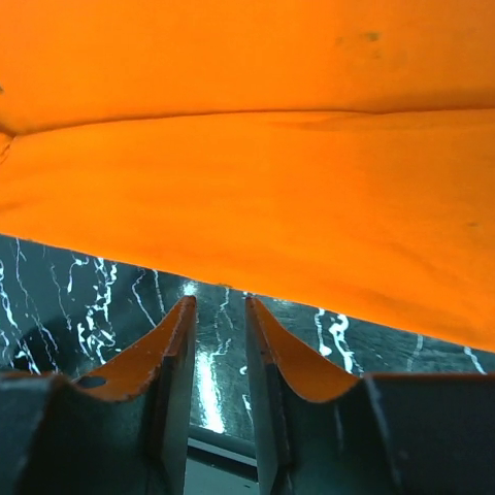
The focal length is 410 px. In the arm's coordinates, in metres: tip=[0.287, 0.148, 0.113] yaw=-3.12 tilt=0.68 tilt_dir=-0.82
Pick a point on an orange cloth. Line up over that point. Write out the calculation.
Orange cloth: at (339, 155)
Spot straight below the gripper: (304, 228)
Offset right in the picture ≈ 0.017 m
Offset up in the picture ≈ 0.042 m
Picture right, in the arm's axes = (cos(yaw), sin(yaw)) = (cos(-3.12), sin(-3.12)) = (-1.000, -0.022)
Picture up, in the arm's axes = (-sin(yaw), cos(yaw)) = (0.022, -1.000)
Move = offset right × picture right + offset up × picture up = 0.017 × (-1.000, -0.022) + 0.042 × (0.022, -1.000) = (-0.016, -0.042) m
Target = tip + move = (0.287, 0.148) + (-0.016, -0.042) = (0.271, 0.106) m
Length of the move = √((-0.016)² + (-0.042)²) = 0.045 m
Lined up before the move (within 0.02 m)? 0.045 ≥ 0.02, so no
